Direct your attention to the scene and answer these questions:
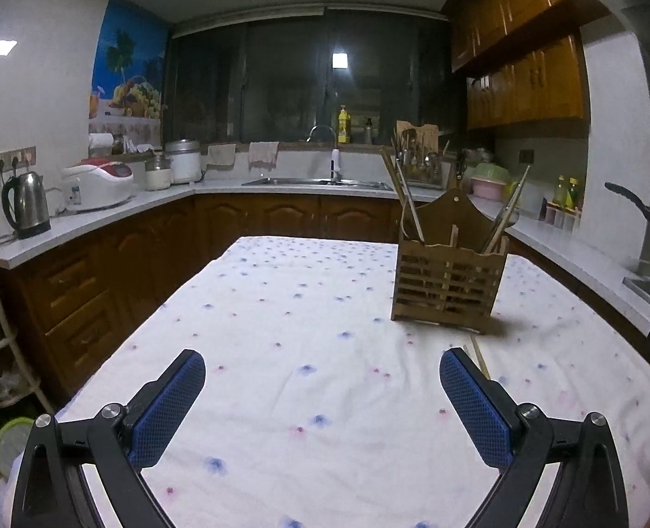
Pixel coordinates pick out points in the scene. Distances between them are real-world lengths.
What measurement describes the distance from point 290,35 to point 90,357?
93.59 inches

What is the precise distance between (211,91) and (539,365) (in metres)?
2.50

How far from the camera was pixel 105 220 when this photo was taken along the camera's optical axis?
2.618 feet

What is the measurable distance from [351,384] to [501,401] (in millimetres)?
217

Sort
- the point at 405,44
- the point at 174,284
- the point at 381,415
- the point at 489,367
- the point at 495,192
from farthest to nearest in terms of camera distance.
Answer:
the point at 405,44 → the point at 495,192 → the point at 174,284 → the point at 489,367 → the point at 381,415

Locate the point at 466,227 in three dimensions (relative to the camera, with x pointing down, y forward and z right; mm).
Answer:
(-52, 371, 200)

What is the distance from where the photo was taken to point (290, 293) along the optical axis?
44.6cm

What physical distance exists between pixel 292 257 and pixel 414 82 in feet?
6.21

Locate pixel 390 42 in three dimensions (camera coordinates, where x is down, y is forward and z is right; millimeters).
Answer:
(-1667, 1650, 505)

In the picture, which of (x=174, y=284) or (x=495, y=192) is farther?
(x=495, y=192)

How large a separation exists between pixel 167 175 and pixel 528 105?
1.97 meters

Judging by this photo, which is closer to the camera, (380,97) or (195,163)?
(195,163)

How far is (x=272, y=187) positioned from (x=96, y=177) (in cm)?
85.7

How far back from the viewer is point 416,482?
16.1 centimetres

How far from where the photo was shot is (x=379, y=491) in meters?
0.16

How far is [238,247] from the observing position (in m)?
0.64

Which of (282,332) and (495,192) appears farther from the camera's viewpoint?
(495,192)

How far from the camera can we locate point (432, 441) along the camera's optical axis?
198 millimetres

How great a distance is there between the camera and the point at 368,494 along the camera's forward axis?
15.4 centimetres

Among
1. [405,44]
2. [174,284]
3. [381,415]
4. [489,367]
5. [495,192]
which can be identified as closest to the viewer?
[381,415]

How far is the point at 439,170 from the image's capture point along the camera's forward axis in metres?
1.65

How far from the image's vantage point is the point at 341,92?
1.82 meters

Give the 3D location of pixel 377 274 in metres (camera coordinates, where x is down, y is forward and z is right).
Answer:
(0.019, 0.534, 0.098)
